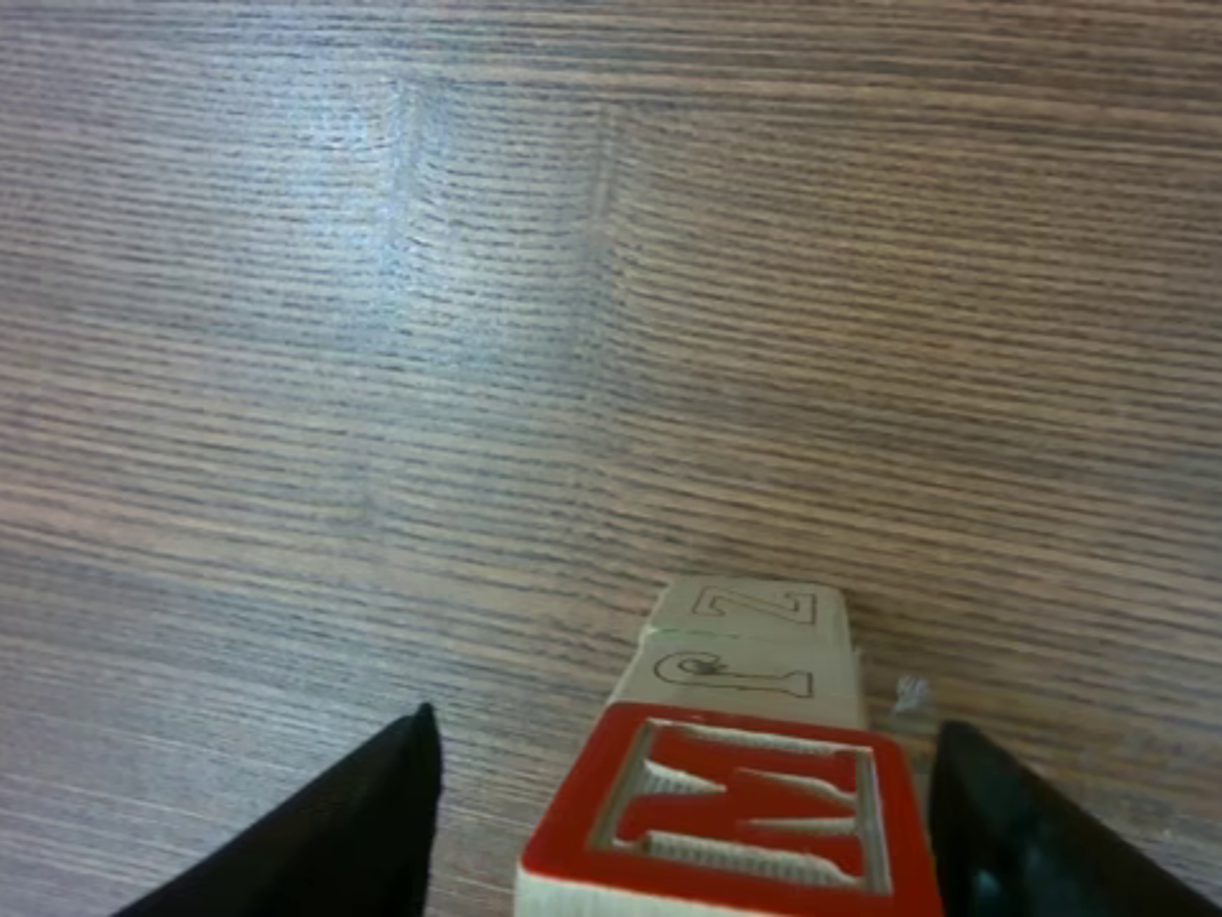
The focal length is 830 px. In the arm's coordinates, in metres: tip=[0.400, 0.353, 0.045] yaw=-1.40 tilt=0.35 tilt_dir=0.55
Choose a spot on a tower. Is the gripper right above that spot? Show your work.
Tower: at (731, 727)
Spot straight below the gripper: (726, 616)
Gap right in the picture ≈ 0.007 m
Gap up in the picture ≈ 0.009 m (measured parallel to the ground, though from here the point appears below the landing spot)
Picture right, in the arm's axes = (cos(yaw), sin(yaw)) = (cos(-1.40), sin(-1.40)) = (0.170, -0.985)
Picture up, in the arm's axes = (-sin(yaw), cos(yaw)) = (0.985, 0.170)
Move = gap right × picture right + gap up × picture up = 0.007 × (0.170, -0.985) + 0.009 × (0.985, 0.170) = (0.010, -0.005) m
Goal = tip + move = (0.400, 0.353) + (0.010, -0.005) = (0.410, 0.348) m
Distance to move = √(0.010² + (-0.005)²) = 0.011 m
Lined up (within 0.02 m)? 0.011 < 0.02, so yes
